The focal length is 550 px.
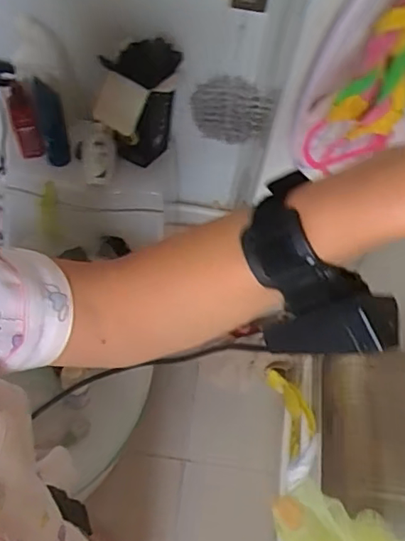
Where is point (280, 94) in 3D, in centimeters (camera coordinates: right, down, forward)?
(14.6, -33.1, 102.1)

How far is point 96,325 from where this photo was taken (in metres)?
0.336

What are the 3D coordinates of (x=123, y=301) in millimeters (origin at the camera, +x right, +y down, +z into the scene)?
(-48, 19, 329)

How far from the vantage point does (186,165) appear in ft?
3.860

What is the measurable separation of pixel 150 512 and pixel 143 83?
1088 mm

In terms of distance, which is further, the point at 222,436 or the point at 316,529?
the point at 222,436

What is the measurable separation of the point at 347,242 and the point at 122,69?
747 mm

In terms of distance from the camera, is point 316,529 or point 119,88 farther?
point 119,88

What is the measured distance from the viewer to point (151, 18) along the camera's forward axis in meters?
0.957

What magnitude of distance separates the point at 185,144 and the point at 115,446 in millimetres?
620

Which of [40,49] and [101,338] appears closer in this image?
[101,338]

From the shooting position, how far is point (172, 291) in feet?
1.048

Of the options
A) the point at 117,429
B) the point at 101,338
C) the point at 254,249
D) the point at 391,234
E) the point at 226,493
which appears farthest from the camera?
the point at 226,493

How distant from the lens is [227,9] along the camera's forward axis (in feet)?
2.992

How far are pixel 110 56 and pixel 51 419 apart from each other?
651 mm

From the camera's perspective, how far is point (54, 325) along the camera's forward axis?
0.315 metres

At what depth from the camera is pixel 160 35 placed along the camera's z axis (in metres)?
0.978

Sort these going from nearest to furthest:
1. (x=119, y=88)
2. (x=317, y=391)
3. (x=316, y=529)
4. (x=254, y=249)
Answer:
(x=254, y=249) < (x=316, y=529) < (x=119, y=88) < (x=317, y=391)

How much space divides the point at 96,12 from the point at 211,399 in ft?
3.244

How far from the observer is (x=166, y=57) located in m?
0.928

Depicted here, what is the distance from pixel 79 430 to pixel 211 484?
57.2 cm

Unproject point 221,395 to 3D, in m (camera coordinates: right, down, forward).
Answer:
(0.049, 0.333, 1.477)

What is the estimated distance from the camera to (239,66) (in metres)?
0.997
